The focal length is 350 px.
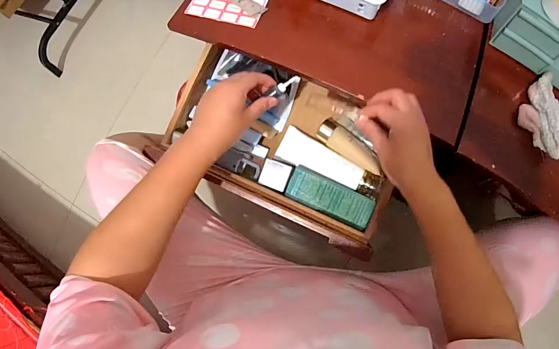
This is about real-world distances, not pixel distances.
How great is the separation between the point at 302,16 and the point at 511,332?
1.715 feet

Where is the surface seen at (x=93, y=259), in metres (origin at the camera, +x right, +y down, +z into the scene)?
(-0.204, 0.093, 0.342)

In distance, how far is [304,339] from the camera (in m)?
0.281

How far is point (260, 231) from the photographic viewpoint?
92.6 cm

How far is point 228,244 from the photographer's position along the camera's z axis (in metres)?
0.526

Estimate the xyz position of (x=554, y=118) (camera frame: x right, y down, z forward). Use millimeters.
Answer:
(410, -85, 401)

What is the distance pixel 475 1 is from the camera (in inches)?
18.33

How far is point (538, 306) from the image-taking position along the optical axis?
17.09 inches

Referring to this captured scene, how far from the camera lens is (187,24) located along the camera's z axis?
507 mm

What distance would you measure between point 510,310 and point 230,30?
54.3cm

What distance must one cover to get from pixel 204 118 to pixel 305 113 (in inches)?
8.41

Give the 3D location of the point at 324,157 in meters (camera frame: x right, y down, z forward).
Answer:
(0.072, -0.028, 0.561)

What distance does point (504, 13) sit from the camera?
46.8cm

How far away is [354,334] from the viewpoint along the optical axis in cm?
28.9

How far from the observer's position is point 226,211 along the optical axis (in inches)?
38.01
